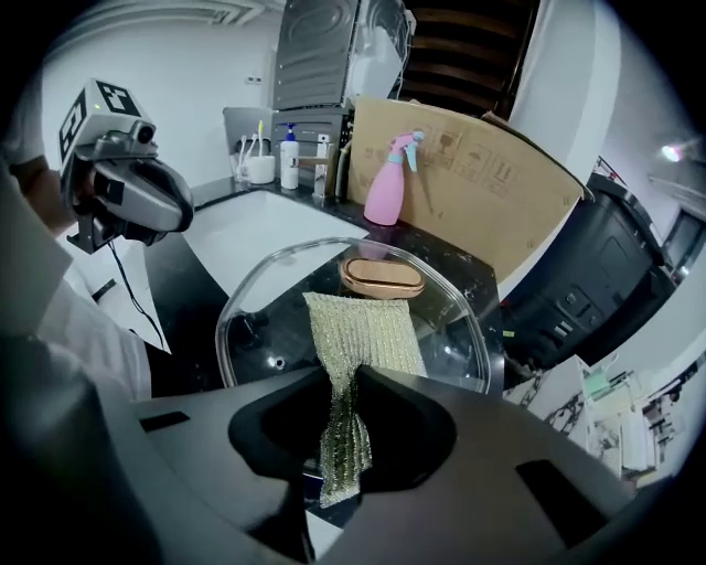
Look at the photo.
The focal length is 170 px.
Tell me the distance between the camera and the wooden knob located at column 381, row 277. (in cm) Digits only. 13.4
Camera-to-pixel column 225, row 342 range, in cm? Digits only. 13.7
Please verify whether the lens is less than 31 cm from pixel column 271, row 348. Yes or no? Yes
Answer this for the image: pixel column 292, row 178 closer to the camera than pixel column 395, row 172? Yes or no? No
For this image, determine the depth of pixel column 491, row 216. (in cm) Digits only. 27.9
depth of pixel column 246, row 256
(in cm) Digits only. 24.5
